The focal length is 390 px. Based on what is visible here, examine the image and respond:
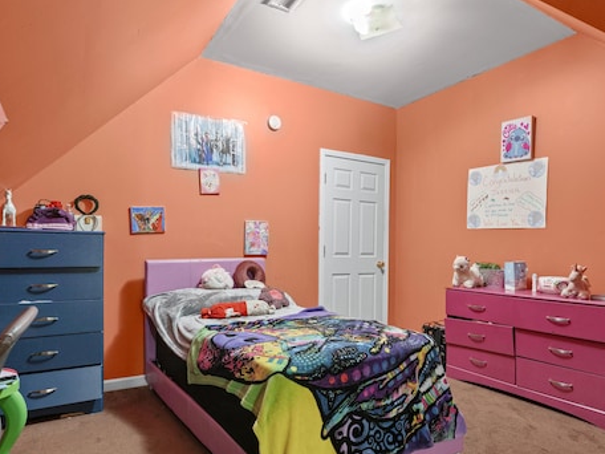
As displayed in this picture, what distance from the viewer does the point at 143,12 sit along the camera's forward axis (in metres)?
1.83

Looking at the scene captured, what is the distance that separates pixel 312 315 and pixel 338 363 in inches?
36.0

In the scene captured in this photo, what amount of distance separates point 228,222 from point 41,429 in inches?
78.8

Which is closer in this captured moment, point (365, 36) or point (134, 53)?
point (134, 53)

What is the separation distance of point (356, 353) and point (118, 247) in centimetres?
224

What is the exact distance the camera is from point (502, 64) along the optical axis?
357cm

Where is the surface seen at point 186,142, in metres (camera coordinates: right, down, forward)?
(-1.00, -0.72, 3.39)

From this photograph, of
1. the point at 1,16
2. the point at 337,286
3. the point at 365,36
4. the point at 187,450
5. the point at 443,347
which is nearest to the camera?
the point at 1,16

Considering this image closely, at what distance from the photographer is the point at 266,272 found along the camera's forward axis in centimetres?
378

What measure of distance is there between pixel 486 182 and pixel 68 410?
12.4ft

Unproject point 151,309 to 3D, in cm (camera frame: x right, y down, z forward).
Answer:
(-111, 61, 286)

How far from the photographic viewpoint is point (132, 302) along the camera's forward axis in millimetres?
3138

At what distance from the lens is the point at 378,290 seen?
447 cm

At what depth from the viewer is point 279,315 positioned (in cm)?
264

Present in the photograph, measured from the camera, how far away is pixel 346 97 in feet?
14.2

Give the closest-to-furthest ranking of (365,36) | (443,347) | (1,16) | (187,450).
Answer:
(1,16) < (187,450) < (365,36) < (443,347)

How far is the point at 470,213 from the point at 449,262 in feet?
1.78

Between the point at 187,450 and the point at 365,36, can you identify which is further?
the point at 365,36

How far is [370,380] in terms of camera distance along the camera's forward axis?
5.46ft

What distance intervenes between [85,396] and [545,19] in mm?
4086

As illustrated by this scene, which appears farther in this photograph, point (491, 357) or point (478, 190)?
point (478, 190)

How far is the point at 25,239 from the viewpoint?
7.84ft

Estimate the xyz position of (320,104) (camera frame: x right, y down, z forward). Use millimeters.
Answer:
(185, -1276, 4153)
